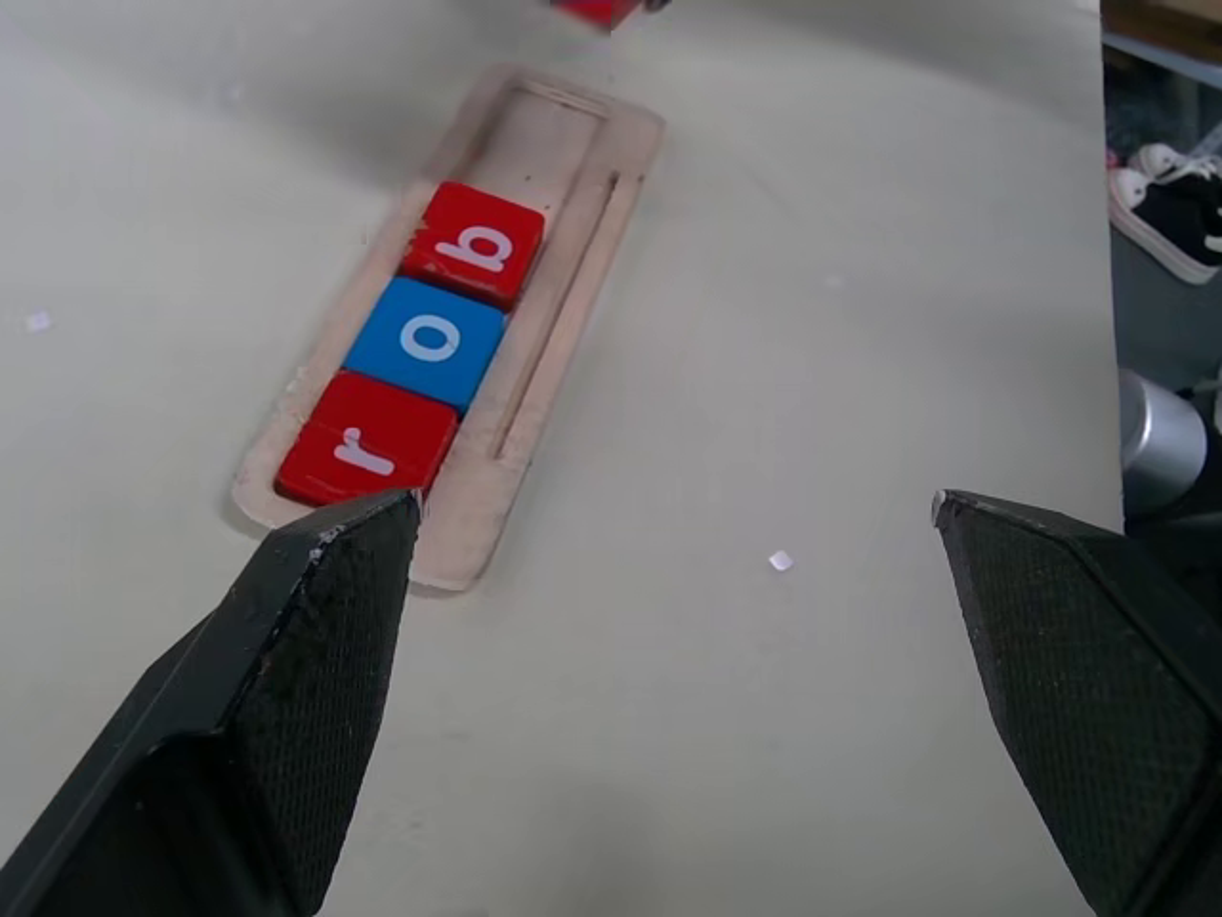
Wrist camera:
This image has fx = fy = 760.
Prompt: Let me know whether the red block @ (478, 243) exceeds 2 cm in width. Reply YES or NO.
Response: YES.

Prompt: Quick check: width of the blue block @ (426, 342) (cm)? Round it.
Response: 3 cm.

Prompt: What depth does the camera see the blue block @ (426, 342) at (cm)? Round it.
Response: 19 cm.

